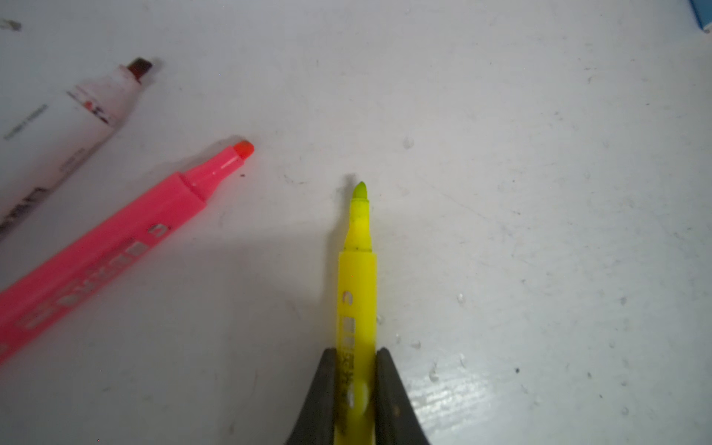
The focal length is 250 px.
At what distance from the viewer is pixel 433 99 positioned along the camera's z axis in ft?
0.396

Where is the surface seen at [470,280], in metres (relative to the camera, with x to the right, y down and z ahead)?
(0.052, 0.027, 0.112)

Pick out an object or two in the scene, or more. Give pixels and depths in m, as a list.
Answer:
- white pen (69, 127): 0.081 m
- yellow pen (358, 270): 0.091 m
- pink pen (115, 247): 0.081 m

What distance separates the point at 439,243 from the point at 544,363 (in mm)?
71

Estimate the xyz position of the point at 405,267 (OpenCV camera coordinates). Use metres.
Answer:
(0.022, 0.020, 0.108)

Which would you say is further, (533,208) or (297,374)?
(533,208)

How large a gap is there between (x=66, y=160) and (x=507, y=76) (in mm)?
190

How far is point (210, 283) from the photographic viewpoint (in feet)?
0.307

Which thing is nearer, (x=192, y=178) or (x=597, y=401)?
(x=192, y=178)

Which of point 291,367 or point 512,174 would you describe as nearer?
point 291,367

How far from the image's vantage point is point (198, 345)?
9.0 centimetres

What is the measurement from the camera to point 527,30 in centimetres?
13.8

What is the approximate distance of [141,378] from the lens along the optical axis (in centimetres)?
8.6

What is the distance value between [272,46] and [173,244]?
0.285ft

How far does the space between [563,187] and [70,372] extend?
0.216 metres

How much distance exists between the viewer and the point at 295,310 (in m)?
0.098

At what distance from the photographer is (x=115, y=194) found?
9.2 cm

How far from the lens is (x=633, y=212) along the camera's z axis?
0.445 feet
